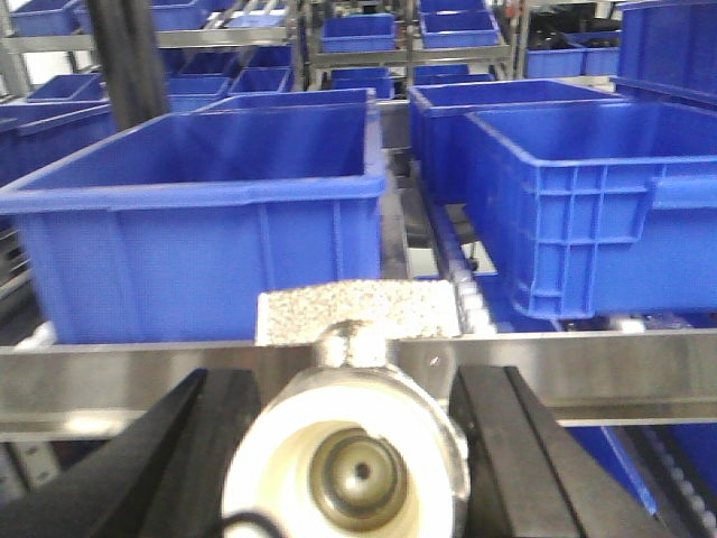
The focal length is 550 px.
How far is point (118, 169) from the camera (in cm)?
68.8
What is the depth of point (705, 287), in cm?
53.6
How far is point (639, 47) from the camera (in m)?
1.089
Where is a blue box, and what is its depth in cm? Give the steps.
Location: (158, 243)
Endpoints: (22, 239), (379, 214)
Size in the image = sqrt((379 - 22)**2 + (239 - 214)**2) = 358 px
True size ~ 31.8 cm
Depth = focal length * true size / size in the image = 550 * 31.8 / 358 = 48.9 cm
